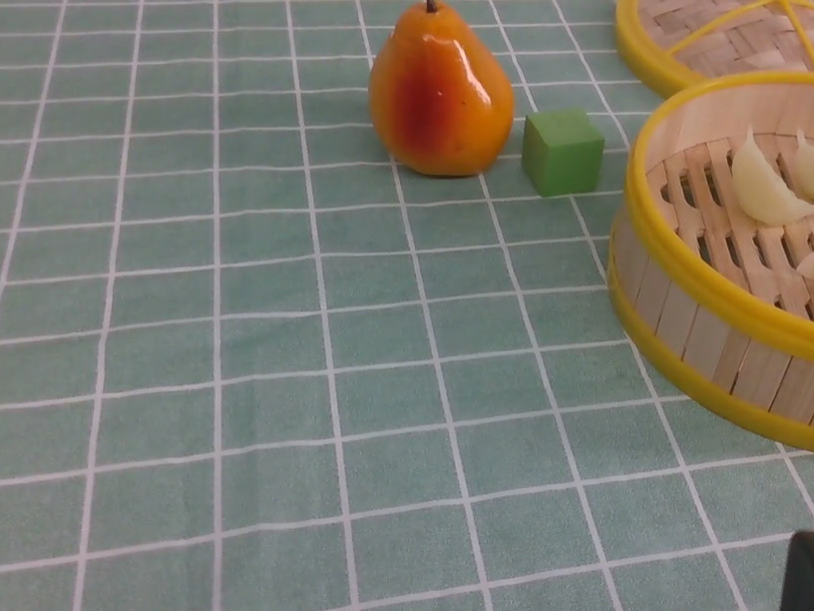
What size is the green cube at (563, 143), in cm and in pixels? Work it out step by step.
Physical span ≈ 4.7 cm
Opposite edges: (563, 110), (563, 194)
Span in pixels = 194 − 110 = 84 px
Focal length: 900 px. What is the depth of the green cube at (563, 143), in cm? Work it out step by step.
Distance = focal length × physical span / span in pixels = 900 × 4.7 / 84 = 50.4 cm
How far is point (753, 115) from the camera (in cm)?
51.3
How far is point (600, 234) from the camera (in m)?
0.49
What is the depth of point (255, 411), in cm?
38.6
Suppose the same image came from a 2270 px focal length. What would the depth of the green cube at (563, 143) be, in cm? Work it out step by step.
Distance = focal length × physical span / span in pixels = 2270 × 4.7 / 84 = 127.0 cm
